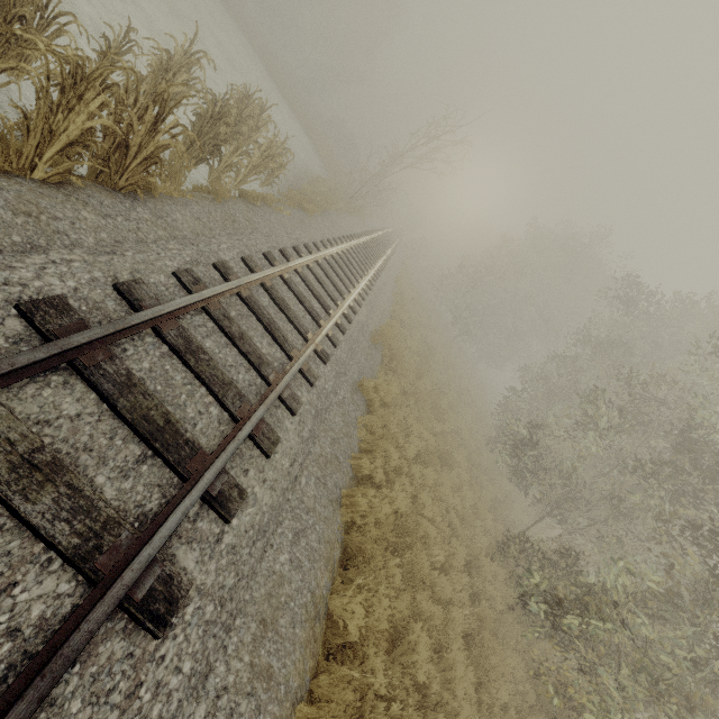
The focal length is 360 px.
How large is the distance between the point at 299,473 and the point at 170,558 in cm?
216

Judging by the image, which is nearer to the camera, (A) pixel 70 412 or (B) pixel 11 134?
(A) pixel 70 412

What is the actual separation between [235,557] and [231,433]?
1216 mm

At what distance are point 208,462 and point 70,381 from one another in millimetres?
1313

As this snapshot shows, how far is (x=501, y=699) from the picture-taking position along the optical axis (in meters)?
6.66

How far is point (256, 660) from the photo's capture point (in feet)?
9.99

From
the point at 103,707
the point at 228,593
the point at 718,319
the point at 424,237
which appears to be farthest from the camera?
the point at 424,237

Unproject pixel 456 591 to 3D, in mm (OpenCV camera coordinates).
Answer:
(2007, 4792, 7426)

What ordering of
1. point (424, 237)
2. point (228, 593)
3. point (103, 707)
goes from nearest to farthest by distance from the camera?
point (103, 707)
point (228, 593)
point (424, 237)

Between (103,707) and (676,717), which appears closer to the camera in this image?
(103,707)

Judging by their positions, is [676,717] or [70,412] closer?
[70,412]

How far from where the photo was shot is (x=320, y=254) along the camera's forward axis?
1023 cm

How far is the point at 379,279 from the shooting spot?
1766 centimetres

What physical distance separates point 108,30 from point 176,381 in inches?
440

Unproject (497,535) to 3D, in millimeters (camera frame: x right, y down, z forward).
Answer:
(4585, 5857, 11977)

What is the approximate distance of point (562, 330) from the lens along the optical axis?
28.4 metres

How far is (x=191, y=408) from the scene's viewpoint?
147 inches

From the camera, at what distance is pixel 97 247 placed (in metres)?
4.02

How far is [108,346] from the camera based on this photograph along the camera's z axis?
3250 mm

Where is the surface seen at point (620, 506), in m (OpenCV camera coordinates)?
(7.88, 4.43, 10.85)

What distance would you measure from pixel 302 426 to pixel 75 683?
3437 millimetres

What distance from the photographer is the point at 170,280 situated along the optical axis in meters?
4.55
